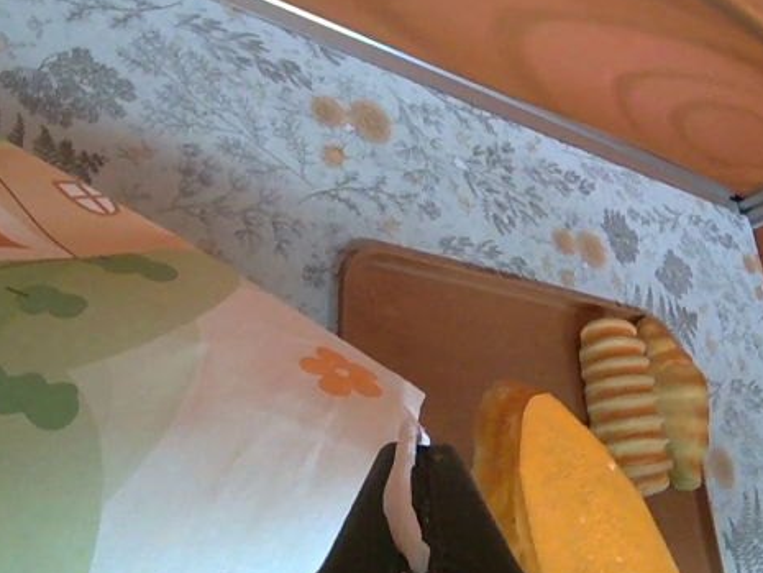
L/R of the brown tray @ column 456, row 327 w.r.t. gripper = Right.
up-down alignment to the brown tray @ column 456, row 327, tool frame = Down: 0.197 metres.
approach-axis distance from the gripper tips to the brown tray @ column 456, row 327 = 0.344 metres.
